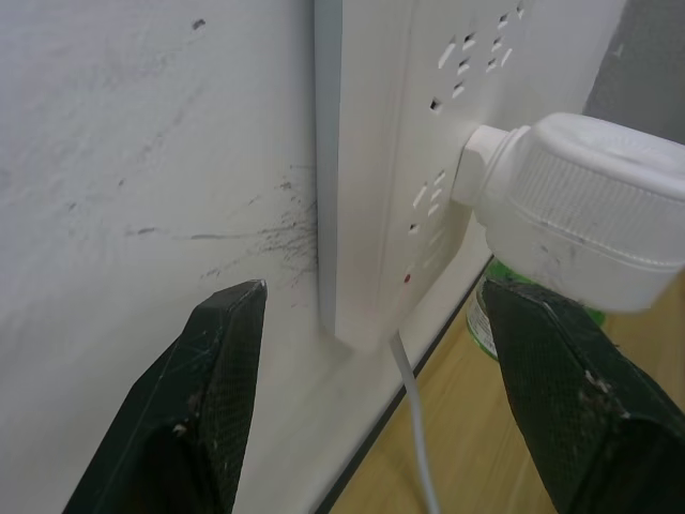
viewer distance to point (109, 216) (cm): 9
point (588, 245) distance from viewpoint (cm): 12
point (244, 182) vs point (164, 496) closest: point (164, 496)
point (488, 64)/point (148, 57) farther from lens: point (488, 64)
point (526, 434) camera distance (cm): 8
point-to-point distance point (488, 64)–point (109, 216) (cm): 12
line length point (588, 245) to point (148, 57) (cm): 12
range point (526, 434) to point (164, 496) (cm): 6
